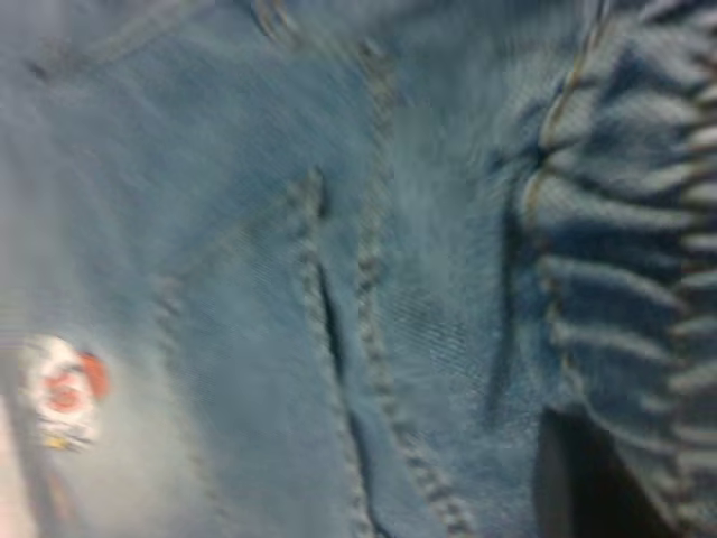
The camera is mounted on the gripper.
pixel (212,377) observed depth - 26 centimetres
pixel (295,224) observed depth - 21 centimetres
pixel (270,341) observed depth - 23 centimetres
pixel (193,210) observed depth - 24 centimetres
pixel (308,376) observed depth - 22 centimetres
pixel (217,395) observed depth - 26 centimetres
